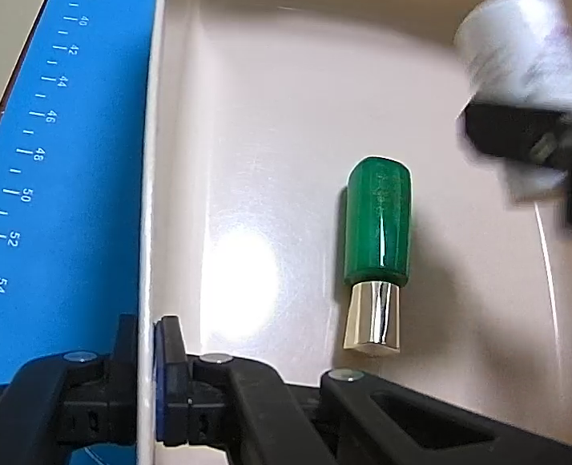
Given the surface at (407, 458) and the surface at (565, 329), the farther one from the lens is the surface at (565, 329).
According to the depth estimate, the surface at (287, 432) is 8 centimeters from the camera.
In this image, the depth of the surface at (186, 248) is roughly 22 centimeters.
